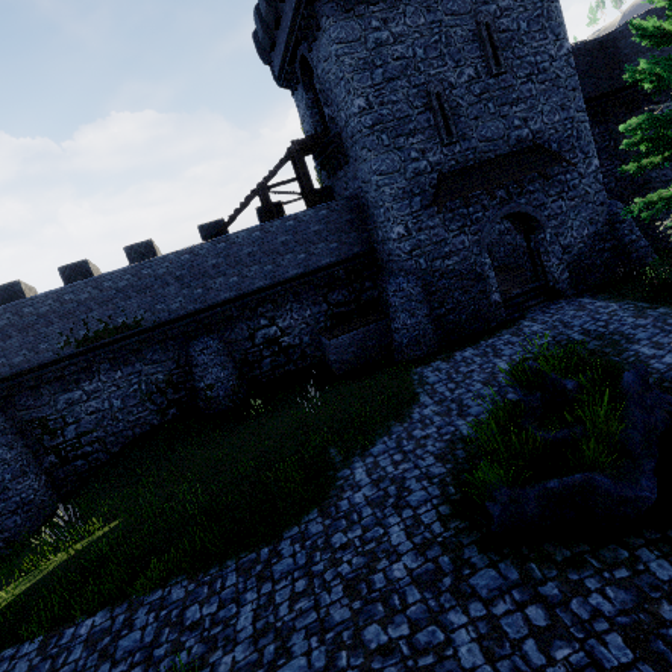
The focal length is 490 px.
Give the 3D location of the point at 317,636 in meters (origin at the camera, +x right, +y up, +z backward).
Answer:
(-0.23, -4.06, -7.14)

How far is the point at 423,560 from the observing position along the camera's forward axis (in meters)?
7.89

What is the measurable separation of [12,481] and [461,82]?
74.6 ft

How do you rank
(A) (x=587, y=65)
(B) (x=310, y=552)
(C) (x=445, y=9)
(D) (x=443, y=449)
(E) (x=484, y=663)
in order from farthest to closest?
1. (A) (x=587, y=65)
2. (C) (x=445, y=9)
3. (D) (x=443, y=449)
4. (B) (x=310, y=552)
5. (E) (x=484, y=663)

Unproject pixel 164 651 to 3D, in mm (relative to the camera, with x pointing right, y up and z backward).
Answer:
(-2730, -4998, -8520)

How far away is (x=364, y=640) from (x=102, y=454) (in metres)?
17.6

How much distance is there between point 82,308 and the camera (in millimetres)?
19497

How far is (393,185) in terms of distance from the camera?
18.0 metres

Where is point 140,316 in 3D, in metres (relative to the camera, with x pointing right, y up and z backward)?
(-7.85, 0.93, -19.98)

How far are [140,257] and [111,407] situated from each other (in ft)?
23.8

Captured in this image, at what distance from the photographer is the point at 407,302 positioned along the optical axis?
18534 mm

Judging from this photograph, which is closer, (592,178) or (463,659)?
(463,659)

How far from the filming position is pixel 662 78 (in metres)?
11.3

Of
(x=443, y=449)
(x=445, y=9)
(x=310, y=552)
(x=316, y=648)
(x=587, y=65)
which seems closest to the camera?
(x=316, y=648)

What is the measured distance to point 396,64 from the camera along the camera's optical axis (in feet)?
56.7

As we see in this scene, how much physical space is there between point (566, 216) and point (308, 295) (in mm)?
11624

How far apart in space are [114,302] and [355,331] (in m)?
9.69

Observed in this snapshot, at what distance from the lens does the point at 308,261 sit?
21.0m

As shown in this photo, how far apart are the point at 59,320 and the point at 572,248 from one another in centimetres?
2108

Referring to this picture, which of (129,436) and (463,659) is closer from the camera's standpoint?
(463,659)

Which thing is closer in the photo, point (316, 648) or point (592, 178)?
point (316, 648)

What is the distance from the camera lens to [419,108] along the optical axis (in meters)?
17.7

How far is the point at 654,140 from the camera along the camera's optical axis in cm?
1193
